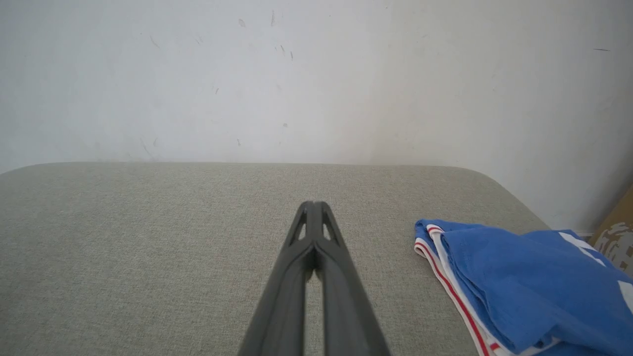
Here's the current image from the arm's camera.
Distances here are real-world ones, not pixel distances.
Q1. What distance separates pixel column 266, row 96 from pixel column 126, row 55? Roughly is fine.
A1. around 32 centimetres

Q2. Along the viewing direction, how far away is pixel column 308, row 172? Roughly is fine.
A2. around 45 centimetres

Q3. Relative to the camera, is pixel column 345, row 12 farther off than pixel column 266, row 96? True or false?
A3. false

Q4. Looking at this photo, what's the depth of pixel column 293, row 53? Roughly is fine.
A4. around 51 centimetres

Q5. How far is it from pixel column 293, row 53 over to pixel column 308, row 172? Roughly is fine.
A5. around 26 centimetres

